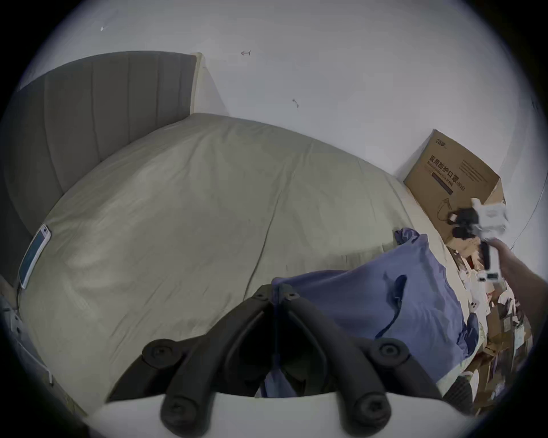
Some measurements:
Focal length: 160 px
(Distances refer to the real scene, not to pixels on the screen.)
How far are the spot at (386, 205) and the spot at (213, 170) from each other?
581 mm
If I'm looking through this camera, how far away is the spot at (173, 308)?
154 mm
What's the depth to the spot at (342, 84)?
610 mm
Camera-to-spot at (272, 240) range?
269 mm
